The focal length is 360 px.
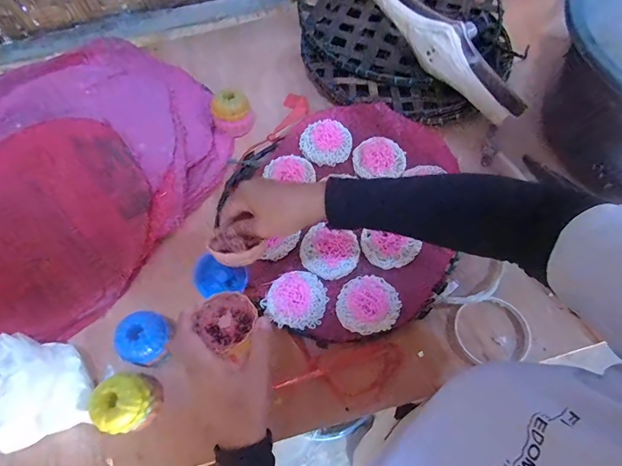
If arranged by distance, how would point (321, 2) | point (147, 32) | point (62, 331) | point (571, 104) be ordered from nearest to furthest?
1. point (62, 331)
2. point (571, 104)
3. point (321, 2)
4. point (147, 32)

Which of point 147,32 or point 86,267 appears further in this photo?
point 147,32

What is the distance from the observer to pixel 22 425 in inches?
15.27

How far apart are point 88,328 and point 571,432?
20.40 inches

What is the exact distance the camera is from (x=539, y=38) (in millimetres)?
656

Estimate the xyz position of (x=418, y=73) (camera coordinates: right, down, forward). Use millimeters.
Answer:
(174, -254, 587)

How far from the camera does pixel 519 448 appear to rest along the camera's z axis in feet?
0.738

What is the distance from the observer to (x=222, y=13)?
84.9 centimetres

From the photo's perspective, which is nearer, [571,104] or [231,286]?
[231,286]

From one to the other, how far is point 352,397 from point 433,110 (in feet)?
1.412

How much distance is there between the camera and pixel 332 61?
0.616m

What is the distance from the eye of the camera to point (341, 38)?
63.7 centimetres

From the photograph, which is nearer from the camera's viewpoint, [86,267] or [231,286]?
[231,286]

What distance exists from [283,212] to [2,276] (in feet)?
1.379

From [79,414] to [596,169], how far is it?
712mm

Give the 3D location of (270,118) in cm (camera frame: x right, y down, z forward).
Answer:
(-6.6, -19.3, 63.6)

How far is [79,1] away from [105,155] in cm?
49.6

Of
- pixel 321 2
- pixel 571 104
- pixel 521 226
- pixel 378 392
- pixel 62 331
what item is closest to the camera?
pixel 521 226

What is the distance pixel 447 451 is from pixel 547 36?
2.315ft

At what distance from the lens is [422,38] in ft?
1.801

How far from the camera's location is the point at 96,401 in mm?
389

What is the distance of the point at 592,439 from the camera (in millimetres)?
191

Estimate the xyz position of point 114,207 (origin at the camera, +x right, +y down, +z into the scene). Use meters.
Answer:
(-0.271, -0.033, 0.522)
